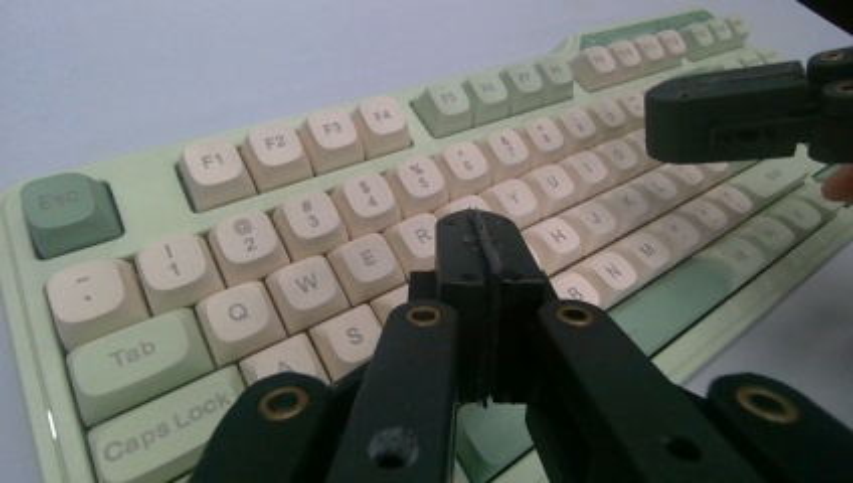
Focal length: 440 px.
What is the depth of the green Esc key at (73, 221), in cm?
11.0
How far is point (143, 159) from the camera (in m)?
0.13
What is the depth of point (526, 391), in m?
0.08
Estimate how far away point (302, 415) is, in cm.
5.7
